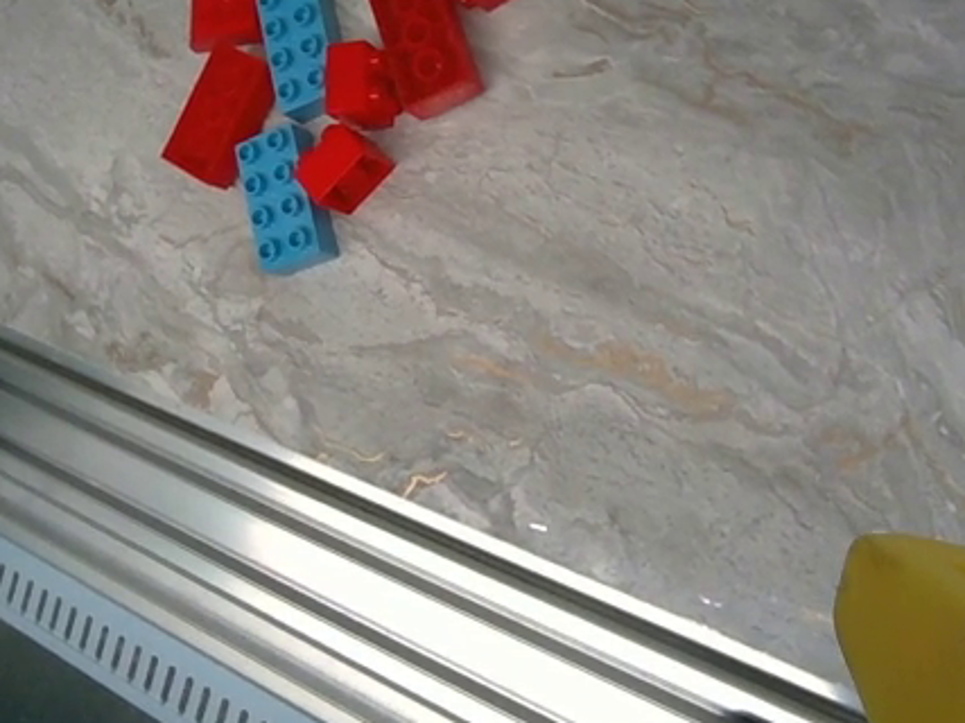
**Question:** A caption banner slides in from one edge of the photo. From which edge, top or bottom, must it come to cover the red lego seen at (229, 102) before the smaller blue brick seen at (294, 238)?
(A) bottom
(B) top
**Answer:** B

**Question:** Which way must the camera pan, left or right, for the smaller blue brick seen at (294, 238) to arrive at the middle of the frame?
(A) left
(B) right
**Answer:** A

